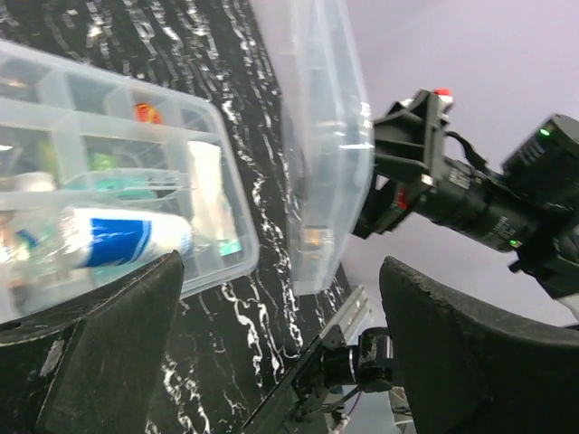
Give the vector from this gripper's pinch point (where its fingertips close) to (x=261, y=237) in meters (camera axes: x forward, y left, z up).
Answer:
(0.412, 0.033, -0.009)

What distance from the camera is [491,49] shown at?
65.3 centimetres

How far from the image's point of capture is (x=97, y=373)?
8.2cm

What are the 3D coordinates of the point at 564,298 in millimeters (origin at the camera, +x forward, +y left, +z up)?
(334, -269, -76)

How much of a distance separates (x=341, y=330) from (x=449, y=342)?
0.639 metres

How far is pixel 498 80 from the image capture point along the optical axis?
0.655 metres

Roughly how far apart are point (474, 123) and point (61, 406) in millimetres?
778

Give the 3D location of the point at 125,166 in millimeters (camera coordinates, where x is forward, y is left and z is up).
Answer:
(238, 106, 36)

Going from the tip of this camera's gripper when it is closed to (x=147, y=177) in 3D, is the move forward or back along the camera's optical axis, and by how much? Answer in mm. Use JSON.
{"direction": "forward", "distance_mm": 92}

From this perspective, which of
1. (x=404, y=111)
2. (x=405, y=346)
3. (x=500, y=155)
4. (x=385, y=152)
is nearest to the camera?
(x=405, y=346)

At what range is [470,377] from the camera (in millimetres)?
75

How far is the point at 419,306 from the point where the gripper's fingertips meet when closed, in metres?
0.062

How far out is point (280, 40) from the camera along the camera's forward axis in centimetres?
83.1

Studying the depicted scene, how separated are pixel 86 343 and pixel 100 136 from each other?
18.1cm

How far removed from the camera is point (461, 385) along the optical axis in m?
0.079

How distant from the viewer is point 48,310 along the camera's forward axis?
0.087m

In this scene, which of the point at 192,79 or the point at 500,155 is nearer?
the point at 192,79

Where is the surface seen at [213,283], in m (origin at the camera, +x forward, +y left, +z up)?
(0.269, 0.053, -0.049)

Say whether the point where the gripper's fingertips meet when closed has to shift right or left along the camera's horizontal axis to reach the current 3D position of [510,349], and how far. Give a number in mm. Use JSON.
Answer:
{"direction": "right", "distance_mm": 42}

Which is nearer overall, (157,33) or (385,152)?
(385,152)

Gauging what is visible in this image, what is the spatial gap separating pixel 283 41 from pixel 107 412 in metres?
0.879

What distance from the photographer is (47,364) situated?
6.5 cm

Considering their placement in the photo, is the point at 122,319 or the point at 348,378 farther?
the point at 348,378

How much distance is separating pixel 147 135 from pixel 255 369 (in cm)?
33.9

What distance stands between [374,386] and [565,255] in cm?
32.8

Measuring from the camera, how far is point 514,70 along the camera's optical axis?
2.103 ft

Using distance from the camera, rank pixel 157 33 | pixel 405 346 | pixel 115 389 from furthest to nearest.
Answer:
pixel 157 33 > pixel 405 346 > pixel 115 389
